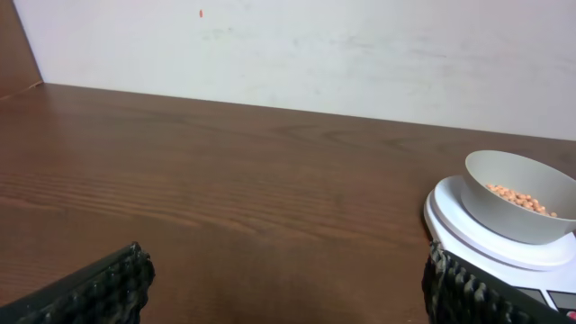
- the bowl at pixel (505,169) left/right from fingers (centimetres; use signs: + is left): -25.8
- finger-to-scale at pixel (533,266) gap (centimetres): 30.3
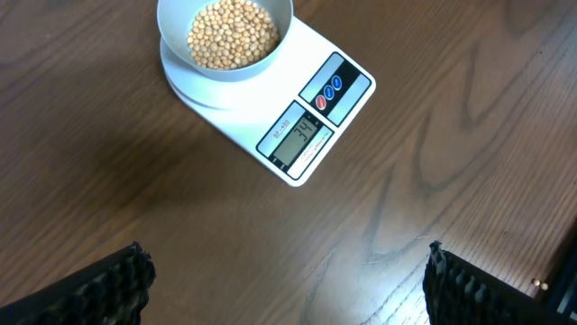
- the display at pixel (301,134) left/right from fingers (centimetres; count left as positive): -1.1
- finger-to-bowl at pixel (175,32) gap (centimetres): 25.9
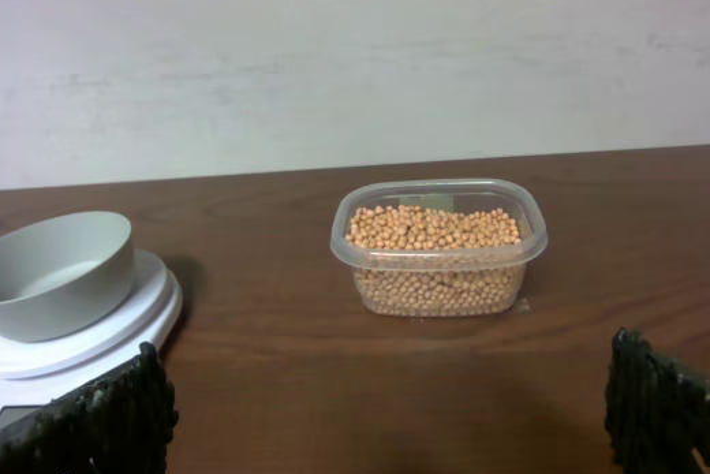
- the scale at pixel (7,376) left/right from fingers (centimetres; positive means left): 25.1
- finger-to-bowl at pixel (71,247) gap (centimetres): 38.0
